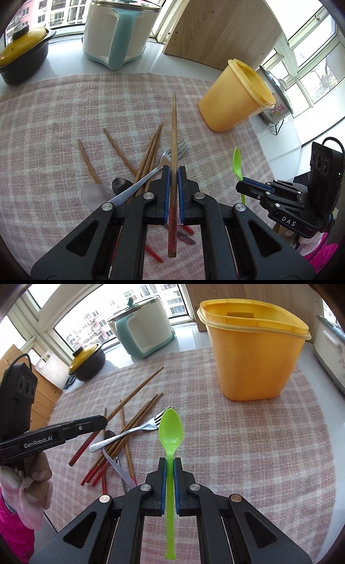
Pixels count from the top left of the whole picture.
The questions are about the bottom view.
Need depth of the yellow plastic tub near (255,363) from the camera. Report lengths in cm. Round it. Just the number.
12

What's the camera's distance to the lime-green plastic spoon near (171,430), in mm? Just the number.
131

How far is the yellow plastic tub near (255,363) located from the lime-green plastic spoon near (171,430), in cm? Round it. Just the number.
12

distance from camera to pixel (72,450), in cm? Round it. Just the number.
27

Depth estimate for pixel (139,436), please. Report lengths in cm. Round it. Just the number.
23

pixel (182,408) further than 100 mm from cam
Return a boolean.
True

